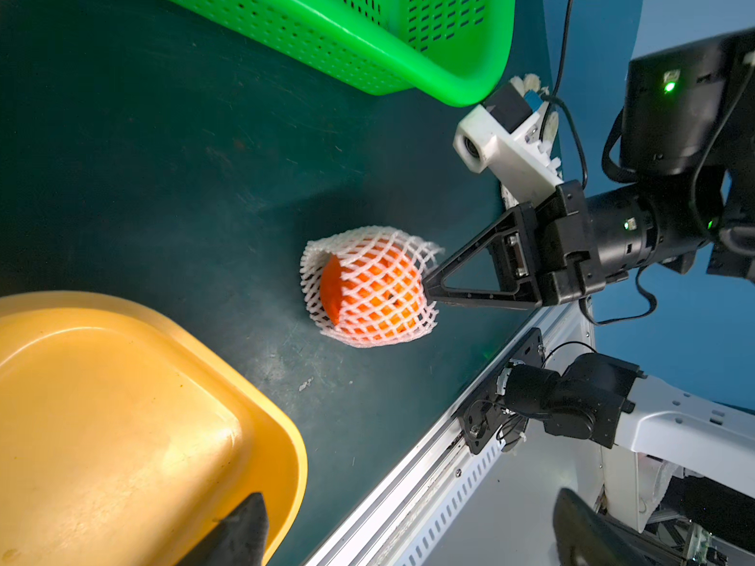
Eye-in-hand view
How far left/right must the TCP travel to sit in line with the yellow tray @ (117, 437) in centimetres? Around 16.5 centimetres left.
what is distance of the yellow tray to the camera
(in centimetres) It's 18.0 centimetres away.
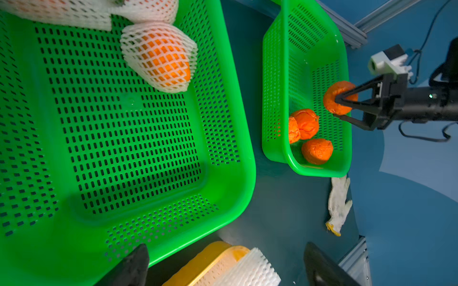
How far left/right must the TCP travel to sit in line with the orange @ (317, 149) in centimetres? Around 22.8 centimetres right.
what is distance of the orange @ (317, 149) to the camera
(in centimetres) It's 40.0 centimetres away.
